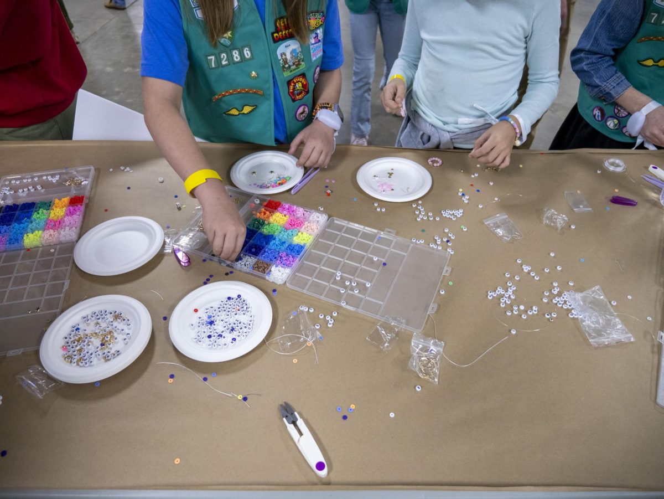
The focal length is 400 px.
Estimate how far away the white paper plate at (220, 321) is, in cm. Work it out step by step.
Edge pixels: (168, 320), (272, 320)
Real size ≈ 21.1 cm
Size in pixels = 272 - 168 = 104 px
Depth = focal length × real size / size in pixels = 400 × 21.1 / 104 = 81.2 cm
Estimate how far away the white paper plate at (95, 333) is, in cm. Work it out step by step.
Edge pixels: (41, 340), (149, 340)
Real size ≈ 20.8 cm
Size in pixels = 149 - 41 = 108 px
Depth = focal length × real size / size in pixels = 400 × 20.8 / 108 = 77.0 cm
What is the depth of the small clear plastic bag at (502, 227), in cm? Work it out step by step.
Edge pixels: (483, 220), (521, 237)
Real size ≈ 10.3 cm
Size in pixels = √((521 - 483)² + (237 - 220)²) = 42 px
Depth = focal length × real size / size in pixels = 400 × 10.3 / 42 = 98.1 cm
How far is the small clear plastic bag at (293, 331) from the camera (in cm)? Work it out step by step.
Edge pixels: (308, 312), (276, 353)
Real size ≈ 10.4 cm
Size in pixels = √((308 - 276)² + (353 - 312)²) = 52 px
Depth = focal length × real size / size in pixels = 400 × 10.4 / 52 = 80.0 cm
